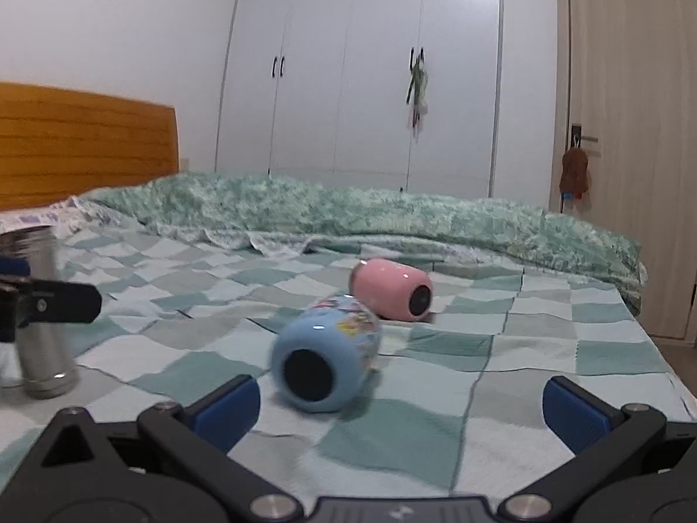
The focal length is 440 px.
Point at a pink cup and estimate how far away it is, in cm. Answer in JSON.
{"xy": [393, 291], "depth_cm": 59.8}
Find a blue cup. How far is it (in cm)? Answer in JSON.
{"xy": [325, 354], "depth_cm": 32.5}
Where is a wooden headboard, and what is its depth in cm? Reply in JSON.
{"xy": [50, 164], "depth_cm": 131.4}
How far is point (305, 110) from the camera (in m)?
2.34
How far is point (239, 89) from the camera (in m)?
2.44
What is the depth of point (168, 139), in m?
2.04
